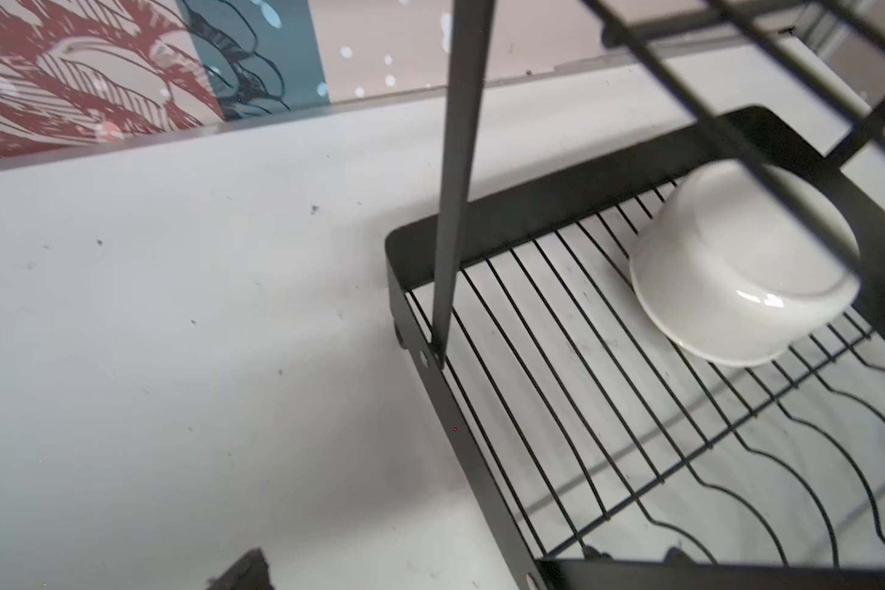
(1) Is the dish rack located at (694, 495) closer to the image's left edge than to its right edge?
Solution: No.
(2) Sweeping sideways from the photo's centre, which direction gets you to the edge without ever passing the white bowl located at (739, 282), left or right?
Solution: Left.
